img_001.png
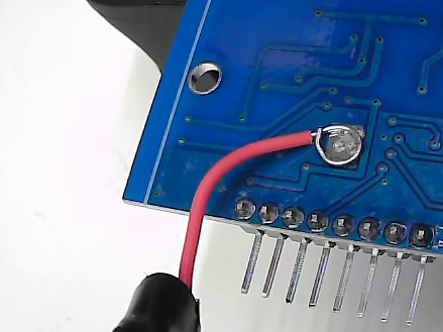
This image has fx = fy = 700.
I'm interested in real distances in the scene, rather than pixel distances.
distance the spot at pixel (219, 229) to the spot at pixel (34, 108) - 0.104 m
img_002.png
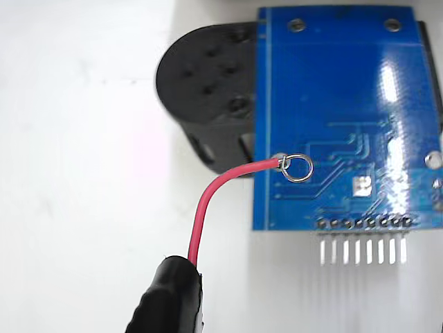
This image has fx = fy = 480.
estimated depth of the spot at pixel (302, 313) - 0.247 m
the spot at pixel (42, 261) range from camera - 0.292 m
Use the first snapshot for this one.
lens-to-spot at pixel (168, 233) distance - 0.230 m
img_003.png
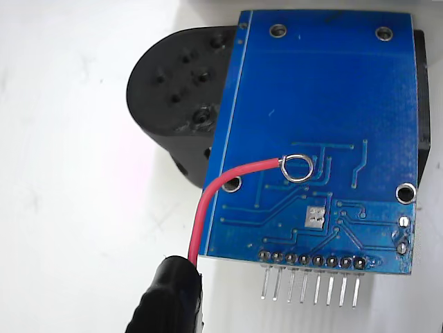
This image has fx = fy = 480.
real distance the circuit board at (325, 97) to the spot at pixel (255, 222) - 0.060 m
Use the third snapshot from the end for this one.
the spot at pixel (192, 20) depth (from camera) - 0.160 m
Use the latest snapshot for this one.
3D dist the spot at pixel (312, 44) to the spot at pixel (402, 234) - 0.095 m
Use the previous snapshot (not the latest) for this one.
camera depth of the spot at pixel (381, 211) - 0.185 m
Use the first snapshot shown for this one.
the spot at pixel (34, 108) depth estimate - 0.278 m
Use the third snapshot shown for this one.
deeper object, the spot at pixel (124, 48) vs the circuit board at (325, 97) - the spot at pixel (124, 48)
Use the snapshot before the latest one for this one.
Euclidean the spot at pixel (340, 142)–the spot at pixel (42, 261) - 0.211 m
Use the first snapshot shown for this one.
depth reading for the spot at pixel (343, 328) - 0.196 m
